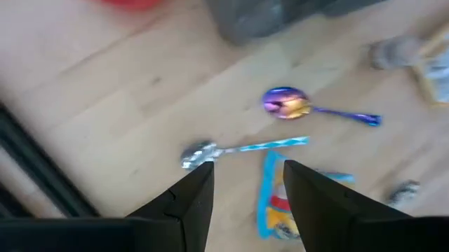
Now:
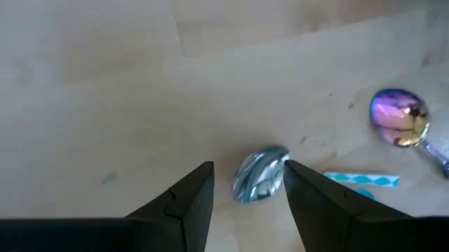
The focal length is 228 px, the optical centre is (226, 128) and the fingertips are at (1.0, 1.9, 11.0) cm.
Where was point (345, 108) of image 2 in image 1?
[244, 111]
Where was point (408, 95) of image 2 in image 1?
[287, 89]
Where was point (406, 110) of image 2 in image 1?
[290, 97]
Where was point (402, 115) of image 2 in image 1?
[288, 101]
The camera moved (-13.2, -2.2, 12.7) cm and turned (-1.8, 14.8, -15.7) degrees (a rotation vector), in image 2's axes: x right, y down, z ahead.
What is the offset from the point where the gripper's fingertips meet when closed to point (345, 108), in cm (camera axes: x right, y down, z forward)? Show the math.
Same point in image 1: (244, 111)
Lens distortion: small
With the camera's turn undone = (244, 111) rotated by (1.8, -14.8, 15.7) degrees = (190, 101)
Shift in x = 190 - 345 = -155 px
Pixels from centre = 190 - 226 = -36 px
Depth = (focal length * move right - pixels from centre * move ahead) / shift = (228 * (-13.2) - (-36) * 12.7) / (-155) = (-3009.6 - (-457.2)) / (-155) = -2552.4 / (-155) = 16.5 cm
Right of the camera = (x - centre x) * depth / focal length = (345 - 226) * 16.5 / 228 = 8.6 cm
Down from the camera = (y - centre y) * depth / focal length = (108 - 128) * 16.5 / 228 = -1.4 cm
From the fingertips = (right, down, depth) - fingertips = (8.6, -1.4, 16.5) - (1.0, 1.9, 11.0) = (7.6, -3.3, 5.5) cm
Between the fingers? no
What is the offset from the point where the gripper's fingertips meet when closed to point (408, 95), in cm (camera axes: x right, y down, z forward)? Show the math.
Same point in image 1: (287, 89)
Lens distortion: small
With the camera's turn undone = (287, 89) rotated by (1.8, -14.8, 15.7) degrees = (236, 93)
Shift in x = 236 - 408 = -172 px
Pixels from centre = 236 - 226 = 10 px
Depth = (focal length * move right - pixels from centre * move ahead) / shift = (228 * (-13.2) - 10 * 12.7) / (-172) = (-3009.6 - 127) / (-172) = -3136.6 / (-172) = 18.2 cm
Right of the camera ~ 14.7 cm
Down from the camera ~ -2.7 cm
From the fingertips = (right, down, depth) - fingertips = (14.7, -2.7, 18.2) - (1.0, 1.9, 11.0) = (13.7, -4.6, 7.2) cm
Between the fingers? no
